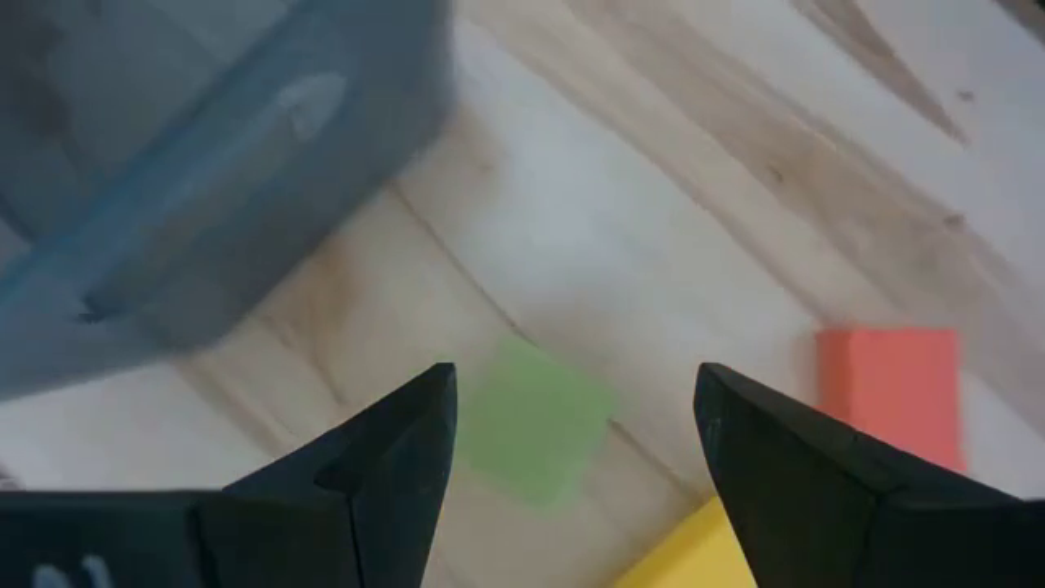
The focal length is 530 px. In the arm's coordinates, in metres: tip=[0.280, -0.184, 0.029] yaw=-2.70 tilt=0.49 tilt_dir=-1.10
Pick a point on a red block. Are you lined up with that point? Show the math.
Red block: pixel (892, 394)
Spot straight below the gripper: (570, 381)
Error right in the picture: about 0.081 m
Error up in the picture: about -0.003 m
Picture right, in the arm's axes = (cos(yaw), sin(yaw)) = (cos(-2.70), sin(-2.70)) = (-0.904, -0.427)
Picture up, in the arm's axes = (-sin(yaw), cos(yaw)) = (0.427, -0.904)
Move = error right * picture right + error up * picture up = 0.081 * (-0.904, -0.427) + (-0.003) * (0.427, -0.904) = (-0.075, -0.032) m
New position = tip + move = (0.280, -0.184) + (-0.075, -0.032) = (0.205, -0.216) m
Length of the move = sqrt((-0.075)^2 + (-0.032)^2) = 0.082 m
Lined up (within 0.02 m)? 0.082 >= 0.02, so no
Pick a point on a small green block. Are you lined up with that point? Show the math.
Small green block: pixel (533, 422)
Spot straight below the gripper: (570, 381)
Error right in the picture: about -0.011 m
Error up in the picture: about -0.011 m
Picture right, in the arm's axes = (cos(yaw), sin(yaw)) = (cos(-2.70), sin(-2.70)) = (-0.904, -0.427)
Picture up, in the arm's axes = (-sin(yaw), cos(yaw)) = (0.427, -0.904)
Move = error right * picture right + error up * picture up = -0.011 * (-0.904, -0.427) + (-0.011) * (0.427, -0.904) = (0.005, 0.015) m
New position = tip + move = (0.280, -0.184) + (0.005, 0.015) = (0.285, -0.169) m
Length of the move = sqrt(0.005^2 + 0.015^2) = 0.016 m
Lined up (within 0.02 m)? 0.016 < 0.02, so yes
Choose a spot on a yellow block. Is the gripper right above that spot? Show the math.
Yellow block: pixel (706, 551)
Spot straight below the gripper: (570, 381)
Error right in the picture: about 0.033 m
Error up in the picture: about -0.041 m
Picture right, in the arm's axes = (cos(yaw), sin(yaw)) = (cos(-2.70), sin(-2.70)) = (-0.904, -0.427)
Picture up, in the arm's axes = (-sin(yaw), cos(yaw)) = (0.427, -0.904)
Move = error right * picture right + error up * picture up = 0.033 * (-0.904, -0.427) + (-0.041) * (0.427, -0.904) = (-0.047, 0.023) m
New position = tip + move = (0.280, -0.184) + (-0.047, 0.023) = (0.233, -0.161) m
Length of the move = sqrt((-0.047)^2 + 0.023^2) = 0.052 m
Lined up (within 0.02 m)? 0.052 >= 0.02, so no
